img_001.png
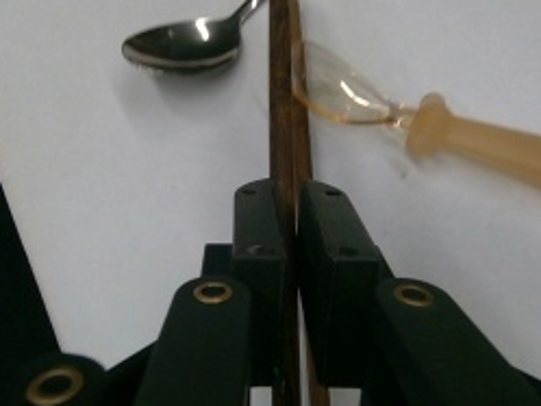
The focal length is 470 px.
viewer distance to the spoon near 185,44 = 0.16m.
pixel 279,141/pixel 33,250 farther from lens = Pixel 33,250.
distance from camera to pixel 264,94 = 0.17m.
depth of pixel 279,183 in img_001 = 0.11m.
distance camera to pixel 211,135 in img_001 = 0.17m.
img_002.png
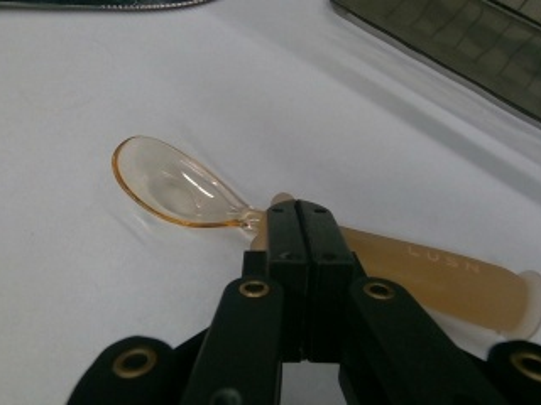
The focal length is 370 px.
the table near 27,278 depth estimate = 0.11m.
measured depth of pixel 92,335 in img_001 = 0.14m.
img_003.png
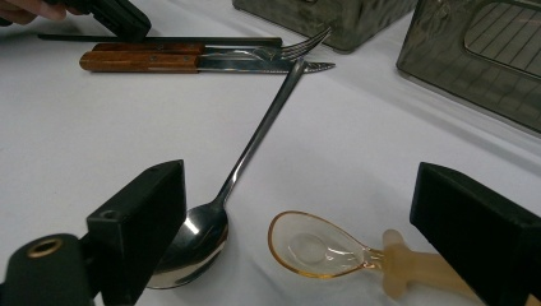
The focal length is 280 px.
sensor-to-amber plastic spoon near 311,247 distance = 0.13m.
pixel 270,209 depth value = 0.14m.
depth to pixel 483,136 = 0.17m.
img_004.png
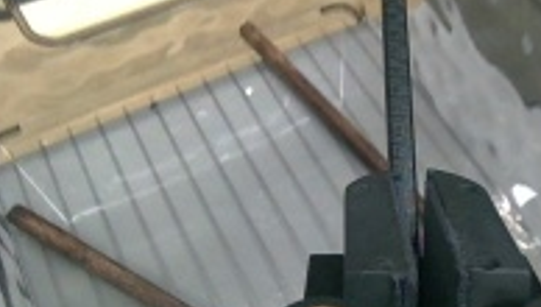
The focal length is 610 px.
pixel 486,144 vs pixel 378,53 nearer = Pixel 486,144.
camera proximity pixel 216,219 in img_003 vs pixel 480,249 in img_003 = Pixel 480,249 in img_003.
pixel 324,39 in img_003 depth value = 0.22m.
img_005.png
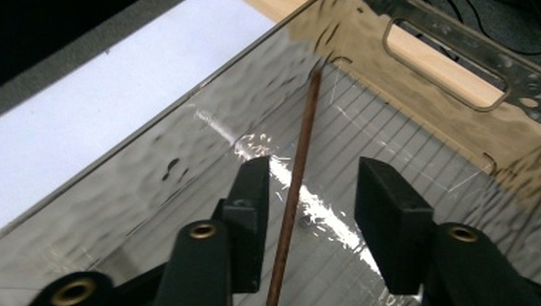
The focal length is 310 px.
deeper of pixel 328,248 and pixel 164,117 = Pixel 328,248.
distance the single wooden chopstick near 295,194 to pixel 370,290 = 0.07m.
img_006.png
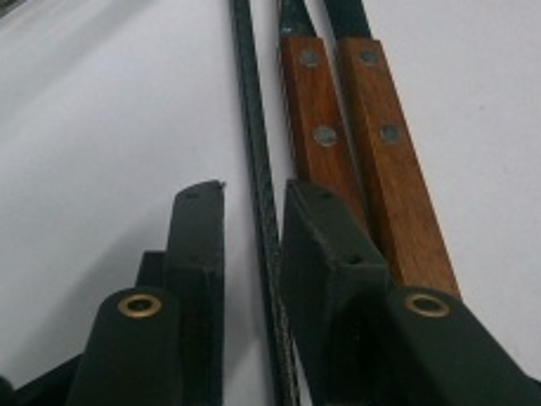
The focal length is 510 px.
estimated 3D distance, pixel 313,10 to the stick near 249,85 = 0.04m.
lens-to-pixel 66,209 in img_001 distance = 0.15m.
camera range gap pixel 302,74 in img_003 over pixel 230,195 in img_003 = 0.06m.
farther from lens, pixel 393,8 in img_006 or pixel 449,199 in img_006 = Pixel 393,8 in img_006.
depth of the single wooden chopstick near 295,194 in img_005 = 0.20m.
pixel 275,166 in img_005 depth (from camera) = 0.22m.
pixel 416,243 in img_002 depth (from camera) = 0.11m.
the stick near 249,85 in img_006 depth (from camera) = 0.15m.
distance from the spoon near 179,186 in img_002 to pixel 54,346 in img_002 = 0.06m.
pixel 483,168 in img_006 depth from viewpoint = 0.16m.
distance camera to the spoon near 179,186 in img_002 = 0.13m.
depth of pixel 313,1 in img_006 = 0.17m.
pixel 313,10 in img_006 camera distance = 0.17m.
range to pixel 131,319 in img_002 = 0.11m.
